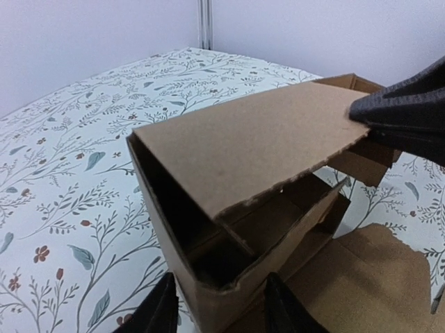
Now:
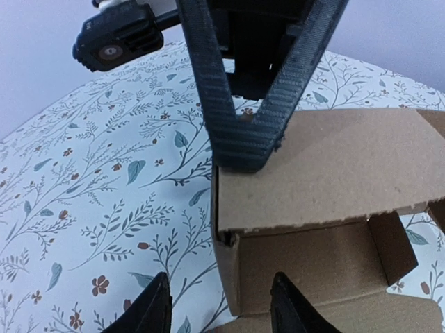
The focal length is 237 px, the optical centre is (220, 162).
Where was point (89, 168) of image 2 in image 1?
[56, 156]
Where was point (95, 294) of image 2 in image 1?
[35, 261]
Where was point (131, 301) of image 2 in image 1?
[64, 271]
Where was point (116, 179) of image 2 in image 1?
[77, 166]
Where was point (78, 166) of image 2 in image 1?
[47, 153]
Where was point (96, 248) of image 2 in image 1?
[46, 222]
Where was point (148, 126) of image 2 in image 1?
[115, 124]
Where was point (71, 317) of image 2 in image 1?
[11, 280]
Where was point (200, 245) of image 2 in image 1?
[134, 227]
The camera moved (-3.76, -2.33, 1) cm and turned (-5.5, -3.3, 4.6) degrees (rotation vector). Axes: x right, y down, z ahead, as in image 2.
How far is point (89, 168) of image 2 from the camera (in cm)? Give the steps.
Same point in image 1: (56, 156)
Lens distortion: too large to triangulate
Estimated depth: about 24.4 cm
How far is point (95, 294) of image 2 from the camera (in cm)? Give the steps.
Same point in image 1: (35, 261)
Lens distortion: too large to triangulate
Estimated depth: about 14.2 cm
